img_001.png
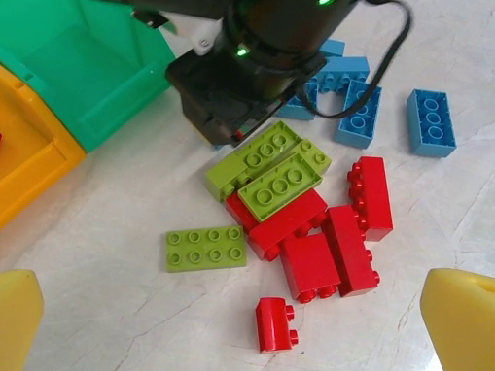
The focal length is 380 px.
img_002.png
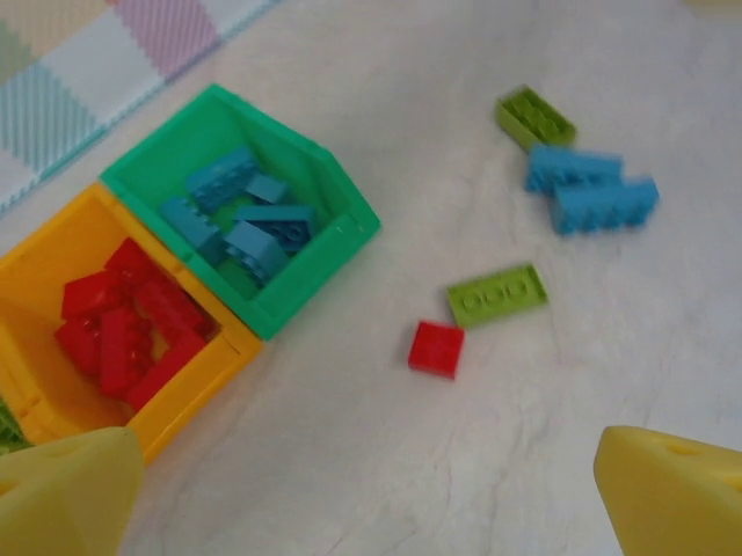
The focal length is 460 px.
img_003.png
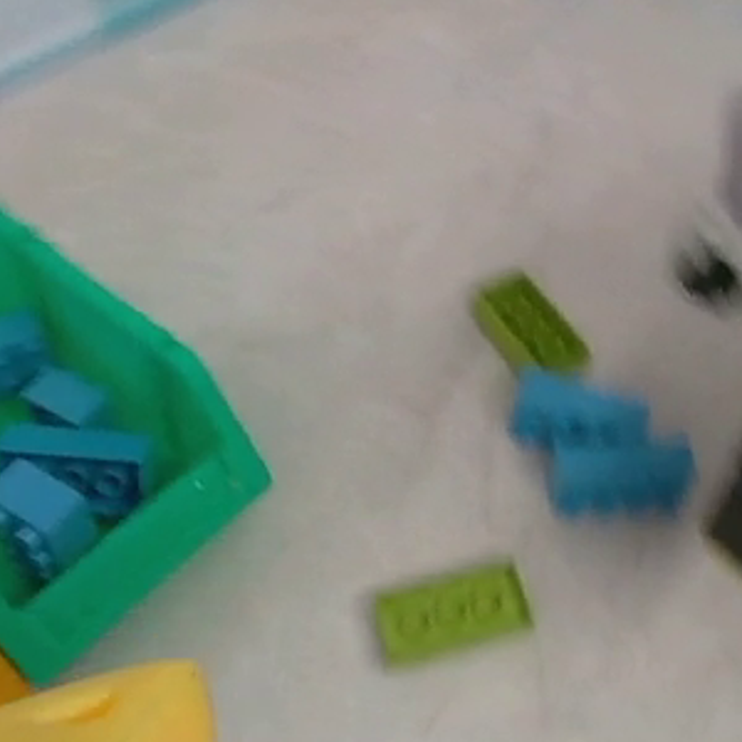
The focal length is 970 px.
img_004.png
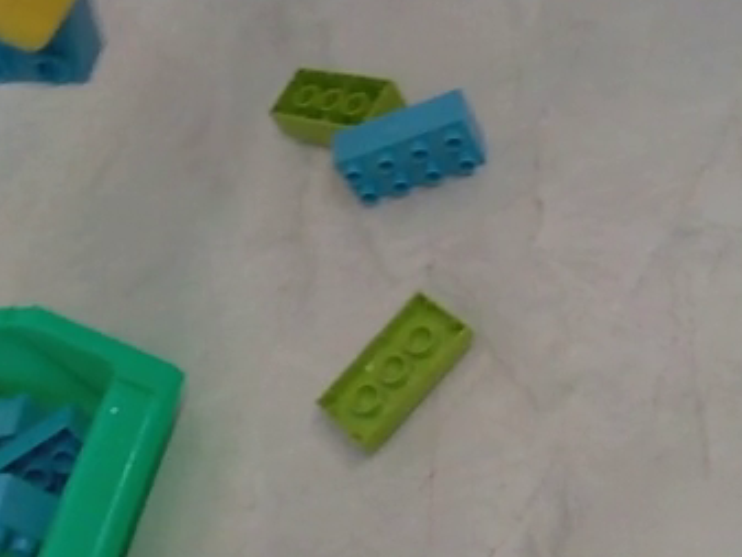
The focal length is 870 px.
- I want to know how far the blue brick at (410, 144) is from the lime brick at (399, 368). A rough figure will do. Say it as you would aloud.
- ten centimetres
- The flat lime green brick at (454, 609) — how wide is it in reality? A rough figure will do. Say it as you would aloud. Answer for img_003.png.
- three centimetres
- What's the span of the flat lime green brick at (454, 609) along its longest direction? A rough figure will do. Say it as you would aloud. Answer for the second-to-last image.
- seven centimetres
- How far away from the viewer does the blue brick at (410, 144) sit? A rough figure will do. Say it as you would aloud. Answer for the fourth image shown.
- thirty-eight centimetres
